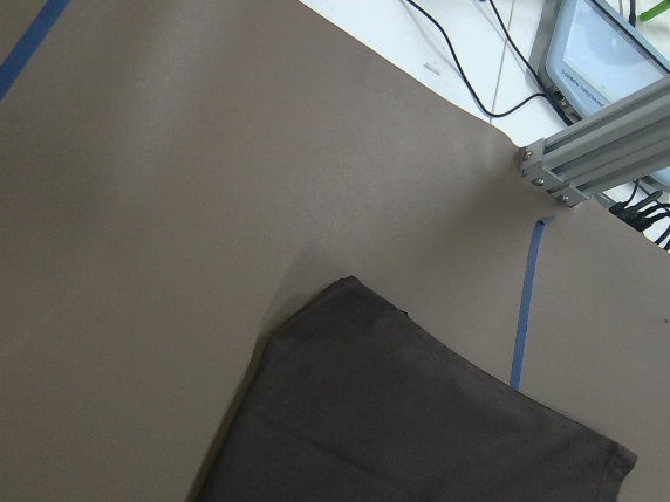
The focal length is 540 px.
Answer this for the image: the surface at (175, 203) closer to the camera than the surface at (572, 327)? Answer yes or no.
yes
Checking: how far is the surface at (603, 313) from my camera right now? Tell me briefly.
Estimated at 499 mm.
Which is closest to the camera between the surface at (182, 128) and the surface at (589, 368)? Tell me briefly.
The surface at (182, 128), it seems.
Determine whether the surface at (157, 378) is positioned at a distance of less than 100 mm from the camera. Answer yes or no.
no
